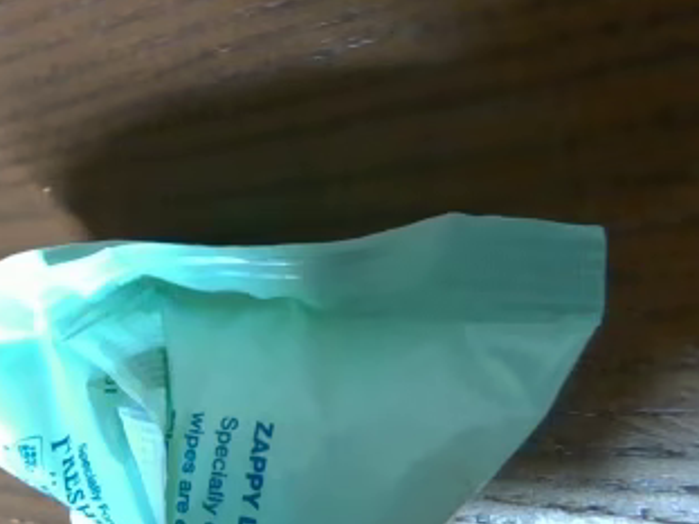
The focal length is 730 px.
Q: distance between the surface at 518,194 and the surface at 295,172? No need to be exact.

1 inch

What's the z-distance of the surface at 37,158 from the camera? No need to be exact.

4 inches

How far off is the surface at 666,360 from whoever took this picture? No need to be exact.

3 inches

